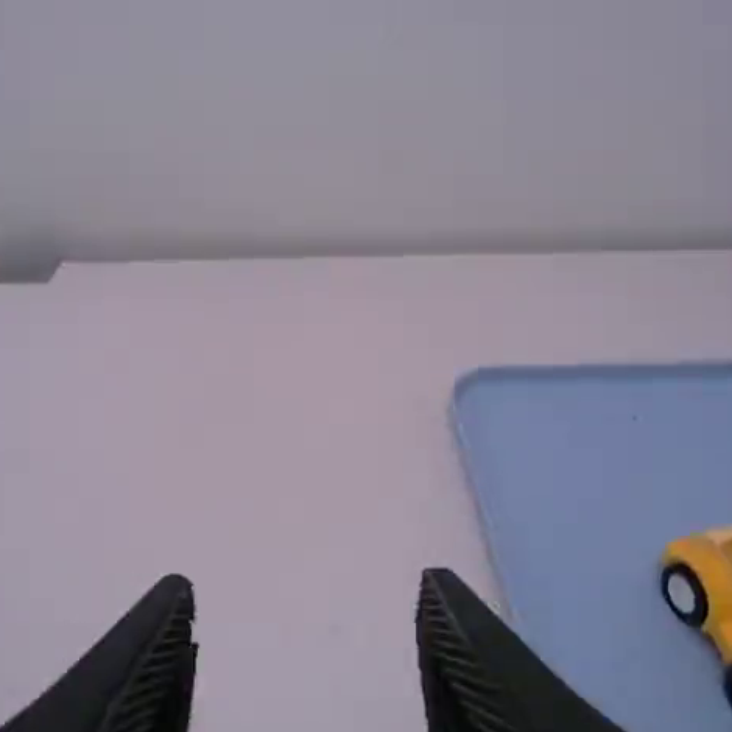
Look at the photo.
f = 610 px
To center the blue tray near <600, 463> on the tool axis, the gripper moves 17.8 cm to the right and 13.5 cm down.
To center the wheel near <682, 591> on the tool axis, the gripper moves 18.1 cm to the right and 14.6 cm down.
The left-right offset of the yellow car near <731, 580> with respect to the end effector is 18.5 cm to the right.
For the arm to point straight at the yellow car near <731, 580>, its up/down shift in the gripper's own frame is 12.2 cm down.
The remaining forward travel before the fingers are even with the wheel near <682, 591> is 14.9 cm.
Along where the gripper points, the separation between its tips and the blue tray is 24.3 cm.
